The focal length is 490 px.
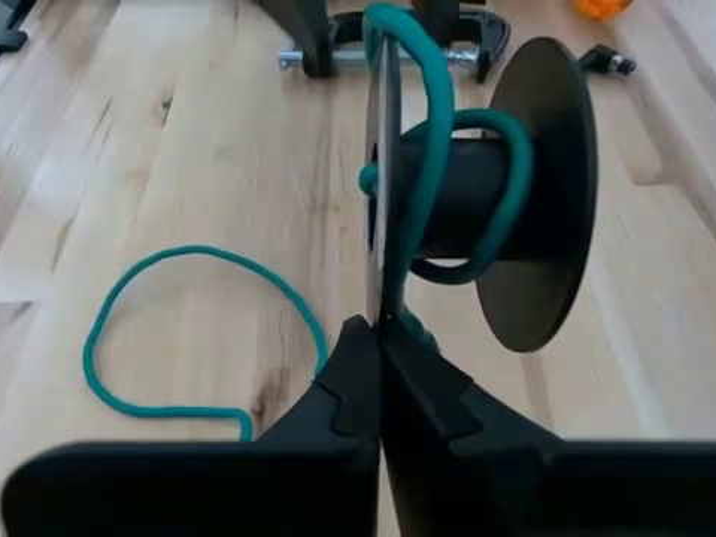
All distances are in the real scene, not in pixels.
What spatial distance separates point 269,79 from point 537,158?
0.325m

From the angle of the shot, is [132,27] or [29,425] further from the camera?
[132,27]

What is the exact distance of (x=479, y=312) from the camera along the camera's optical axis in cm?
25.5

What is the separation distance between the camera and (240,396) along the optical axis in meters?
0.234

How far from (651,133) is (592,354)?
170 mm

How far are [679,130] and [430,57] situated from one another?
0.307m

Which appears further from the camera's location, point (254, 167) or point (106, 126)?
point (106, 126)

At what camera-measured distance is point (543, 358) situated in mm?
239

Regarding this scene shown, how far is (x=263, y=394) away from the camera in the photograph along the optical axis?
9.24 inches

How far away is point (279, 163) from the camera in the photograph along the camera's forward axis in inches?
12.78

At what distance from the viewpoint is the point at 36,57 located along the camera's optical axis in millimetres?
421

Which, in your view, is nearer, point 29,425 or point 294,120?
point 29,425

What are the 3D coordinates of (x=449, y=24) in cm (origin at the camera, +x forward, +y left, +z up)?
(37.2, -7.0, 18.7)

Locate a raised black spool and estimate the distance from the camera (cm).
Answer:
(485, 194), 9.9 cm

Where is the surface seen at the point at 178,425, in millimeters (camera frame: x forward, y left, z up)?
(227, 87, -76)

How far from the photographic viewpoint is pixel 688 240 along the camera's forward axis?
0.273 metres

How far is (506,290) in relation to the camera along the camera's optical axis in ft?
0.362

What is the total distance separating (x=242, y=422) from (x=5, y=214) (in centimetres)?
23.2
